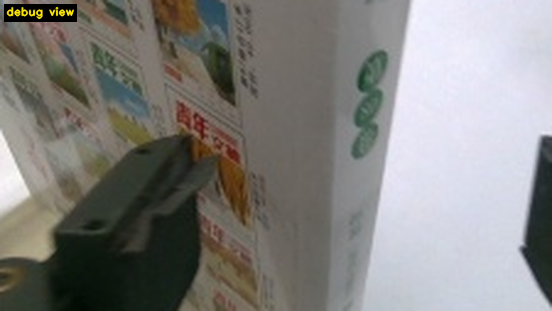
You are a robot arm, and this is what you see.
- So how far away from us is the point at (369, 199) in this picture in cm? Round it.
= 11
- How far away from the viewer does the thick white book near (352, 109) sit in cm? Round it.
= 8
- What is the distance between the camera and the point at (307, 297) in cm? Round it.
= 13
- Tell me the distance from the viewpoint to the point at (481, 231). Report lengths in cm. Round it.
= 24
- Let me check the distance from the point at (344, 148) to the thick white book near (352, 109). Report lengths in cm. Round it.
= 1
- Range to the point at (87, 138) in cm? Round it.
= 18
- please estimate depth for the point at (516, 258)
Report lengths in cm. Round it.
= 23
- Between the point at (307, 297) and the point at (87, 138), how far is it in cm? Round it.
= 10
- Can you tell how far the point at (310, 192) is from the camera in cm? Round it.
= 10
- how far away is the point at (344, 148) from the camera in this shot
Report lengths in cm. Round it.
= 9
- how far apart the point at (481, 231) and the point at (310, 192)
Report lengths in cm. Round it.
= 17
